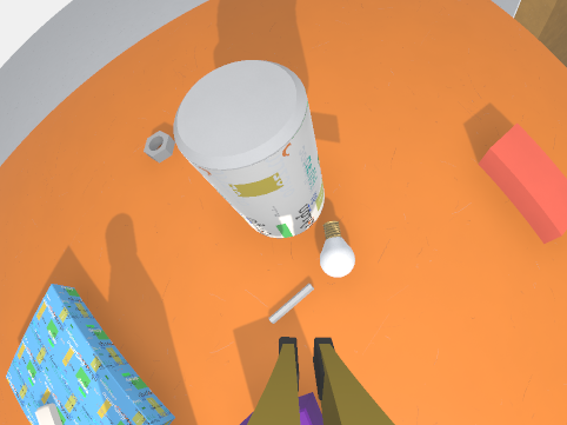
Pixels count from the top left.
Determine which is closer to the fingertips between the can and the block located at (532, 184).
The can is the nearer one.
Given the gripper's current pointing direction, how far ahead of the fingertips is the bulb?
Something like 63 millimetres.
Which one's closer to my fingers, the nut or pixel (499, 65)?
The nut, it's closer.
